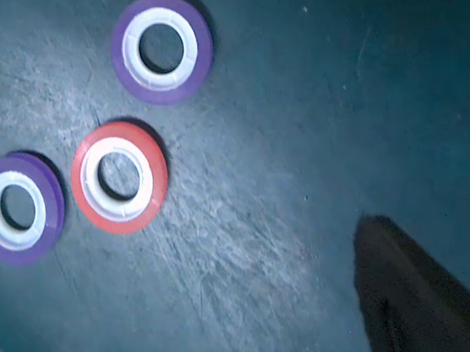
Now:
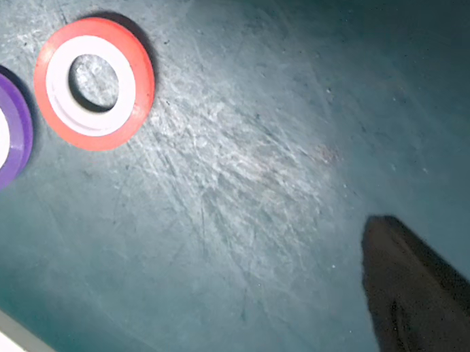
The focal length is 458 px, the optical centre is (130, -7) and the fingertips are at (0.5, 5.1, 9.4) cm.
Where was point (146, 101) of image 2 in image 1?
[160, 195]
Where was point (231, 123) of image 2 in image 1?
[228, 219]
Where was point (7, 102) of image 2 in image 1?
[45, 186]
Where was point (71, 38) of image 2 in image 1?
[103, 138]
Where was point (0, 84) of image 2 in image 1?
[41, 170]
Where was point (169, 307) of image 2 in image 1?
out of view
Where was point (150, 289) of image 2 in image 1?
out of view
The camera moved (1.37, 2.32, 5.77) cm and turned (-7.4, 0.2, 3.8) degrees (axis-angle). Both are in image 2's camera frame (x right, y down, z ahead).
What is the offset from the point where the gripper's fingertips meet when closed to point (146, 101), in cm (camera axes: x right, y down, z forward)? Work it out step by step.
Same point in image 1: (160, 195)
Lens distortion: small, but non-square pixels can throw off triangulation
Estimated depth ≈ 19.0 cm
Right of the camera ≈ 0.7 cm
Down from the camera ≈ 4.2 cm
From the fingertips = (right, down, depth) − fingertips = (0.7, 4.2, 19.0) − (0.5, 5.1, 9.4) = (0.2, -0.9, 9.6) cm
Between the fingers? no
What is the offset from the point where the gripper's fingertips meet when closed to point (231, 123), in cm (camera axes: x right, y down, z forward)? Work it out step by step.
Same point in image 1: (228, 219)
Lens distortion: small, but non-square pixels can throw off triangulation
Estimated depth ≈ 18.7 cm
Right of the camera ≈ 4.1 cm
Down from the camera ≈ 5.0 cm
From the fingertips = (right, down, depth) − fingertips = (4.1, 5.0, 18.7) − (0.5, 5.1, 9.4) = (3.6, -0.1, 9.3) cm
Between the fingers? no
